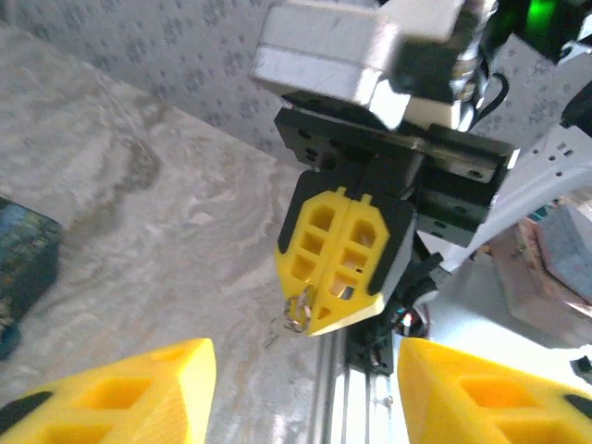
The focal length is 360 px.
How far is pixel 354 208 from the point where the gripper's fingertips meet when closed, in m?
0.061

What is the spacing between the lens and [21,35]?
598 millimetres

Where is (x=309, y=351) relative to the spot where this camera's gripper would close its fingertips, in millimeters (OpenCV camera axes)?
(17, 124, 349)

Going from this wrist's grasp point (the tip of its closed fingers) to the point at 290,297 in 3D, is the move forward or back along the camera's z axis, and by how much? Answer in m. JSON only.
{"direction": "forward", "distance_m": 0.040}

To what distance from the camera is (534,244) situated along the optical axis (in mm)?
736

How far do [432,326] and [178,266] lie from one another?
1.307 feet

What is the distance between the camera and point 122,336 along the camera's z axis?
1.172 ft

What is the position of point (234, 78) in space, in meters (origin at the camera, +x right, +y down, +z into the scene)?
(-0.108, -0.261, 0.656)

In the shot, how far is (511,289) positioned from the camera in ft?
2.320

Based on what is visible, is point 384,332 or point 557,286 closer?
point 384,332

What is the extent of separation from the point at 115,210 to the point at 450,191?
422 mm

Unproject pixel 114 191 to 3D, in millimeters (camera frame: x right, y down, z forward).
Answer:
(-235, -39, 471)

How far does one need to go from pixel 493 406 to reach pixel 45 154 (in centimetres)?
54.6

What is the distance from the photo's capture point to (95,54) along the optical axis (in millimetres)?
666

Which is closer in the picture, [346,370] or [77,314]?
[77,314]

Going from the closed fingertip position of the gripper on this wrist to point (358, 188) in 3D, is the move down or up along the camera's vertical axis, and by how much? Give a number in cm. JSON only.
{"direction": "up", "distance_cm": 4.7}

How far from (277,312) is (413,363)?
392mm

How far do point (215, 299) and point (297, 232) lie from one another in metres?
0.322

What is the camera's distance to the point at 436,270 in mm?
404

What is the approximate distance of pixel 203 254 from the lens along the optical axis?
46.7 centimetres

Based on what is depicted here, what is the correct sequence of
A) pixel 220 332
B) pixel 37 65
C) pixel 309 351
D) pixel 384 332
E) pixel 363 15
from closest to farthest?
pixel 363 15
pixel 220 332
pixel 309 351
pixel 384 332
pixel 37 65

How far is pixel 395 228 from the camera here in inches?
5.18

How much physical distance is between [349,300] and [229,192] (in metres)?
0.459

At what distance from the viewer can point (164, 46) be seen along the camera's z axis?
2.098ft

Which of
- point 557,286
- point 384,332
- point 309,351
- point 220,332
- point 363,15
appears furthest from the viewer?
point 557,286

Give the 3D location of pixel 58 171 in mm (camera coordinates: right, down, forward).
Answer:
(-297, -64, 454)
